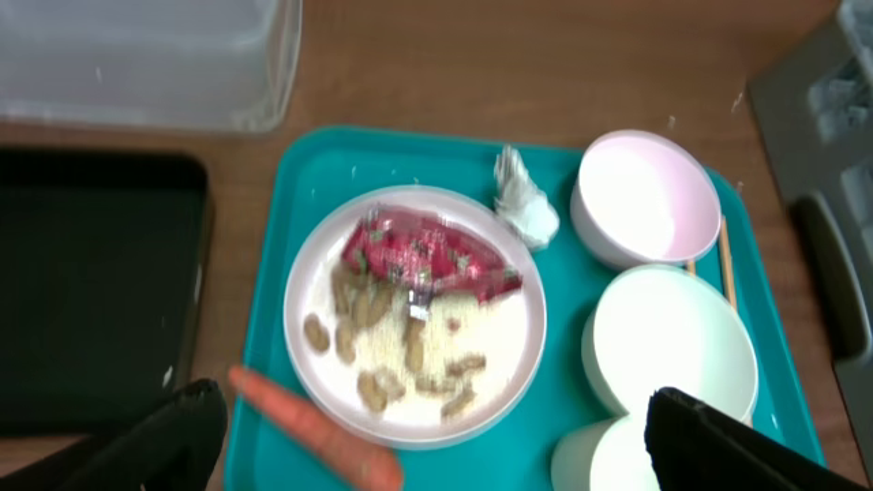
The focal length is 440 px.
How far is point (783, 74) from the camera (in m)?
0.45
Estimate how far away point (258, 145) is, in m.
0.37
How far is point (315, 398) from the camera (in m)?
0.28
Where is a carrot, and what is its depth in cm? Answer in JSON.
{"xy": [364, 463], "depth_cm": 26.2}
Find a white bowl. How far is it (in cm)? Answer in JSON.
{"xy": [664, 338], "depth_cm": 34.8}
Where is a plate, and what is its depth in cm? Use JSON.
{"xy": [407, 428], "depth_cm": 28.8}
